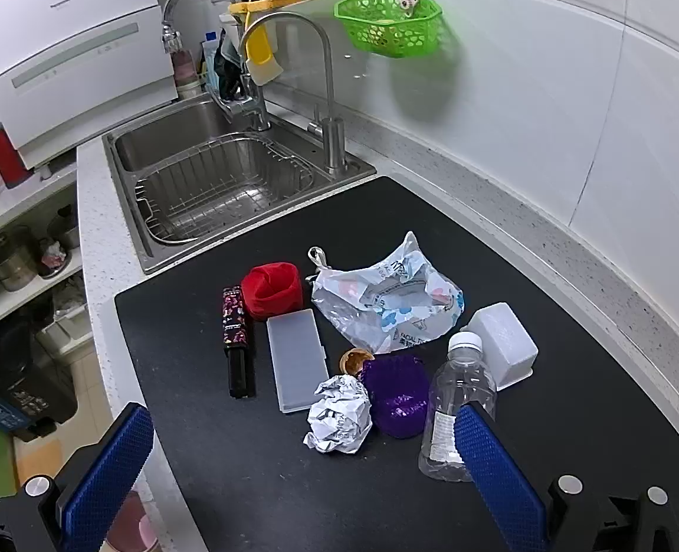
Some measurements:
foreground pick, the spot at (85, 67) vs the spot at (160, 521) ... the spot at (160, 521)
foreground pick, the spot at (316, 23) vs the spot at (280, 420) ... the spot at (280, 420)
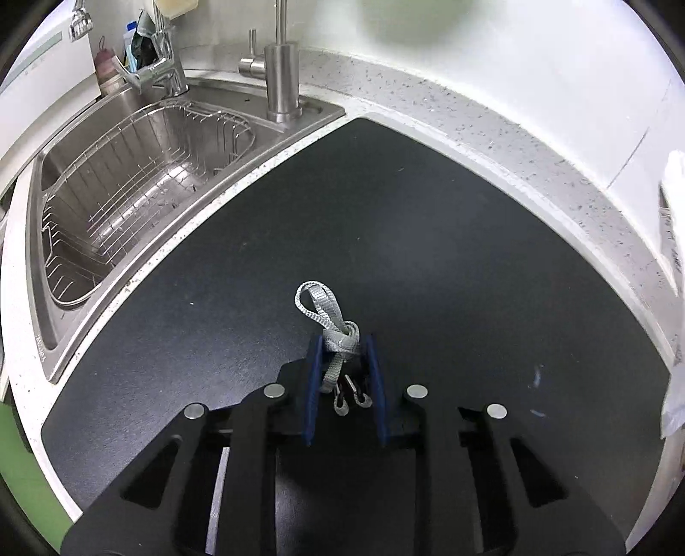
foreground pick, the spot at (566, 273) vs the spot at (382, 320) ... the spot at (382, 320)
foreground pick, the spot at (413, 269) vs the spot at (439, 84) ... the spot at (413, 269)
